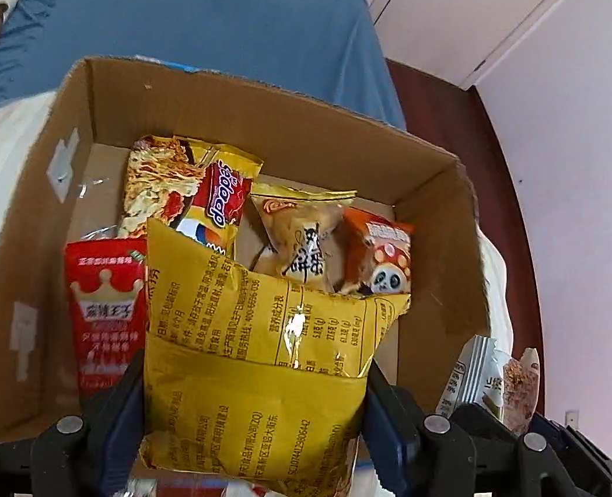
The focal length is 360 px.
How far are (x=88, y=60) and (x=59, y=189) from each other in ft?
0.318

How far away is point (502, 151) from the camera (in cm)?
188.8

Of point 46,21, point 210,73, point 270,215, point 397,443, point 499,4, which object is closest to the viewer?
point 397,443

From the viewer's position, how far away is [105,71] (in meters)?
0.201

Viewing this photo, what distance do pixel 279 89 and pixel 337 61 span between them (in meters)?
0.805

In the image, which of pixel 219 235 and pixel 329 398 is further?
pixel 219 235

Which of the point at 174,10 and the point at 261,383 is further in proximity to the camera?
the point at 174,10

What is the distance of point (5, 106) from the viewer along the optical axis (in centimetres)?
28.9

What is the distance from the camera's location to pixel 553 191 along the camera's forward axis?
1.562 m

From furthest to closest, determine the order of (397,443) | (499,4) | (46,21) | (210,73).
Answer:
(499,4)
(46,21)
(210,73)
(397,443)

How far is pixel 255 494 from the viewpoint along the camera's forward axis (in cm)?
25.4

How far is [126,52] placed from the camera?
0.724 meters

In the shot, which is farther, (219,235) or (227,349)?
(219,235)

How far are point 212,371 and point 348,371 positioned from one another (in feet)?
0.117

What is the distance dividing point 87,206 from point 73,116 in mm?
80

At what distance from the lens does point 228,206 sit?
10.92 inches

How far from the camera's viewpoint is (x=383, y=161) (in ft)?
1.050

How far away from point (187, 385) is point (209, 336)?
15 mm

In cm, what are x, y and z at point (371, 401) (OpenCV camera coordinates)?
(1.9, 4.1, 9.2)

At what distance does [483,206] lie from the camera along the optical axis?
175.3cm

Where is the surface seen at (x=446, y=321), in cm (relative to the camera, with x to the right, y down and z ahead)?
(12.8, 6.4, 30.4)

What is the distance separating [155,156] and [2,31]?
93.1 centimetres

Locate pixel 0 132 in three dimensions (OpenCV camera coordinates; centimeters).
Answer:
(-29.2, -11.9, 24.5)
